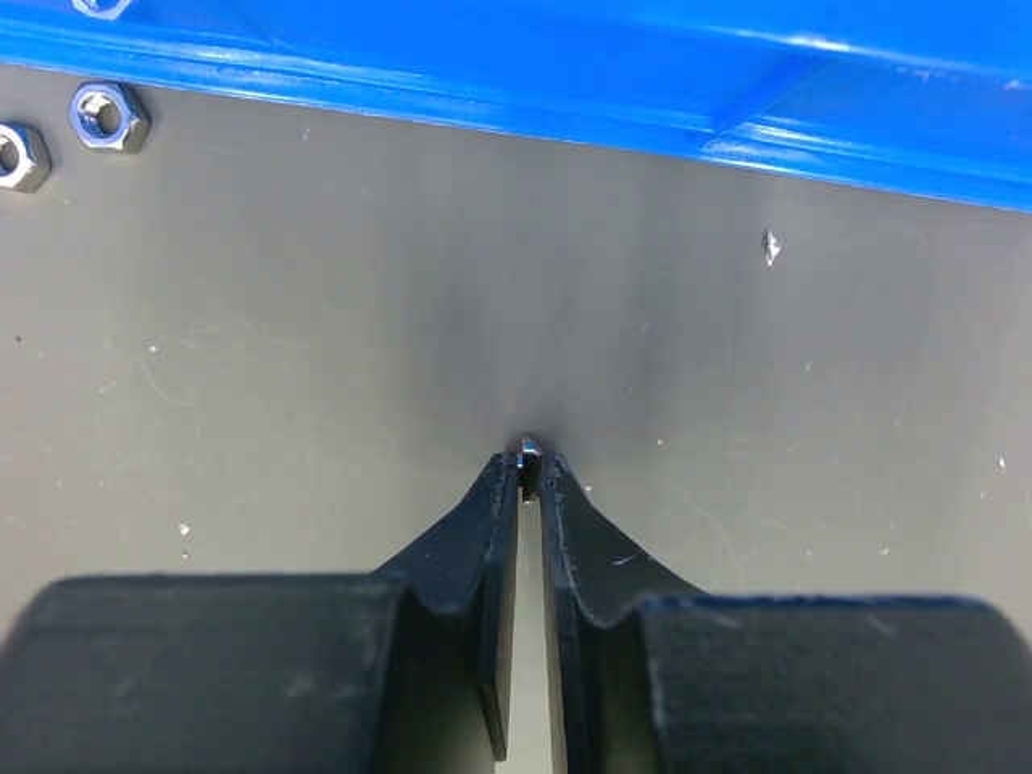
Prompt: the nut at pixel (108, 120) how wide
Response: 0.016 metres

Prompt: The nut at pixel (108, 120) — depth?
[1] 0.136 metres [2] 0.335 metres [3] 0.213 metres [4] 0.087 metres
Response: [1]

